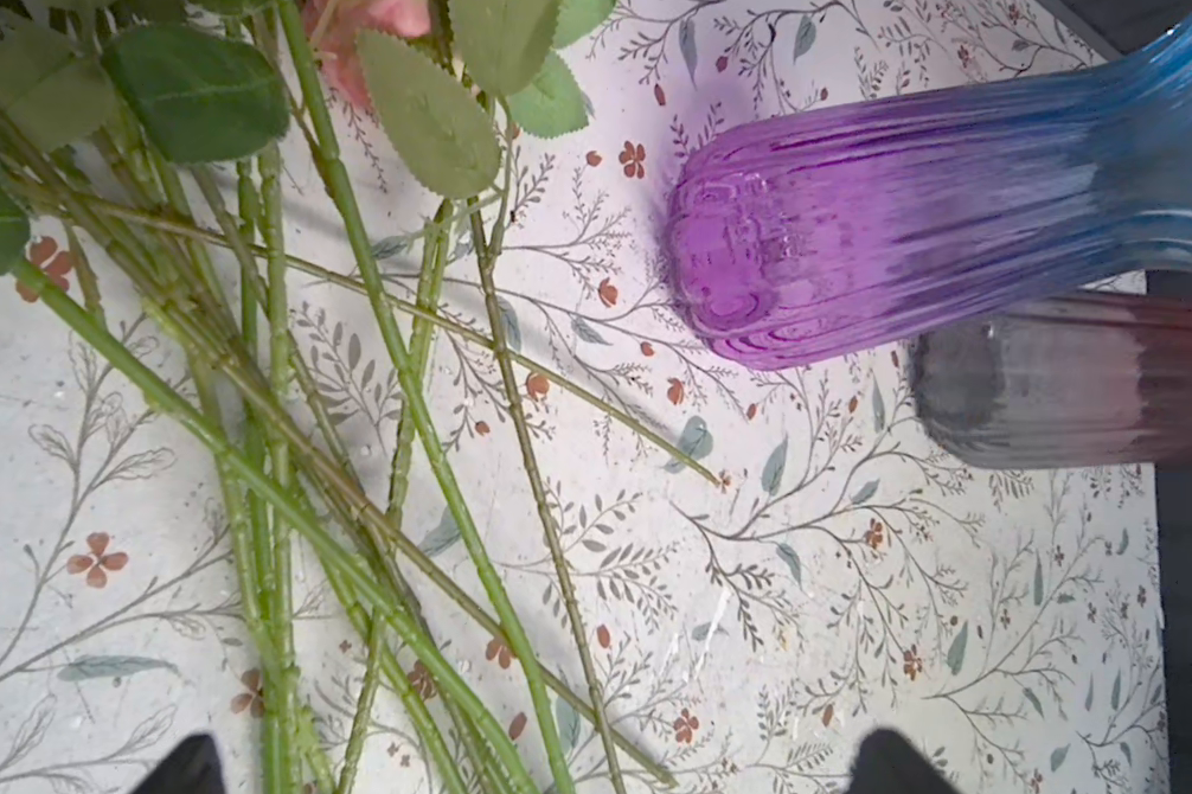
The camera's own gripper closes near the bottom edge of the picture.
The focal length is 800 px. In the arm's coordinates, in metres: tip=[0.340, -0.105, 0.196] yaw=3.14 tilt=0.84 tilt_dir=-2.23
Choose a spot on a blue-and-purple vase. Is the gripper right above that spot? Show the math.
Blue-and-purple vase: at (999, 189)
Where the gripper would land: (190, 589)
Error right in the picture ≈ 0.207 m
Error up in the picture ≈ 0.115 m
Picture right, in the arm's axes = (cos(yaw), sin(yaw)) = (cos(3.14), sin(3.14)) = (-1.000, 0.002)
Picture up, in the arm's axes = (-sin(yaw), cos(yaw)) = (-0.002, -1.000)
Move = error right × picture right + error up × picture up = 0.207 × (-1.000, 0.002) + 0.115 × (-0.002, -1.000) = (-0.207, -0.115) m
Goal = tip + move = (0.340, -0.105) + (-0.207, -0.115) = (0.133, -0.220) m
Distance to move = √((-0.207)² + (-0.115)²) = 0.237 m
Lined up (within 0.02 m)? 0.237 ≥ 0.02, so no
